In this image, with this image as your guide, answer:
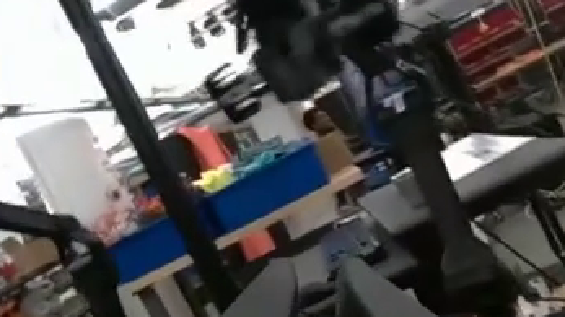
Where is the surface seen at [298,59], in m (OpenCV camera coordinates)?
(0.013, -0.085, 0.463)

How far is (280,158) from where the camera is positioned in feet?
6.288

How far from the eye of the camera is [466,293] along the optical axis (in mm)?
727

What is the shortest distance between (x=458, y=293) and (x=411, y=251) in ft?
1.117

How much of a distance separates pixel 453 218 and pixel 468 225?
0.089 feet

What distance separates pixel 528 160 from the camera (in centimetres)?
100.7

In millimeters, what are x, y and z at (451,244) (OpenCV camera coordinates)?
(235, 121, 735)

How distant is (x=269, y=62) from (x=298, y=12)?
54mm

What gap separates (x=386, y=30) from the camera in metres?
0.483

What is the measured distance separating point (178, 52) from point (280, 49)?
3606 mm

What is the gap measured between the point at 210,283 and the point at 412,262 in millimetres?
456

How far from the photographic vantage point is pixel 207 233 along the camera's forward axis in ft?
2.680

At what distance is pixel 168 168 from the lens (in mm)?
826

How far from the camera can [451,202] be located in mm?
730

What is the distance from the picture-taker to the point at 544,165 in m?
0.977

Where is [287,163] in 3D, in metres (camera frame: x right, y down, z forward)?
(0.016, 0.020, 1.909)

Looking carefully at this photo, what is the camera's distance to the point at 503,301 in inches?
28.76
